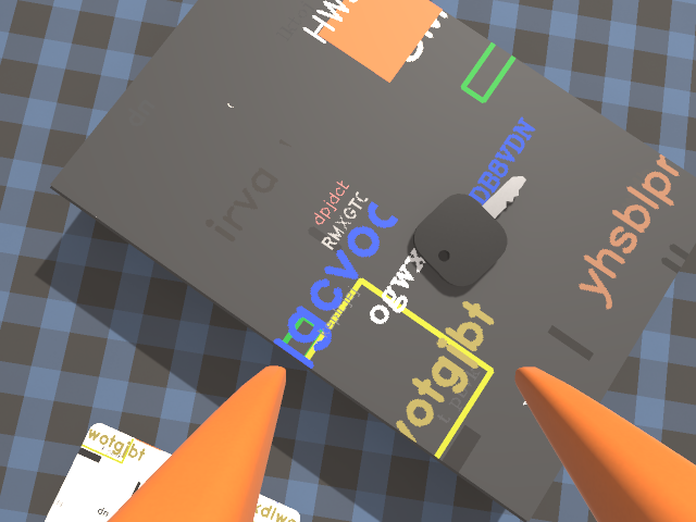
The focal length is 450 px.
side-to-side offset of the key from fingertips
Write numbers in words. right: one inch
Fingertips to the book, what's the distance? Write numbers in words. three inches
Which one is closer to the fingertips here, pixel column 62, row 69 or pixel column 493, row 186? pixel column 493, row 186
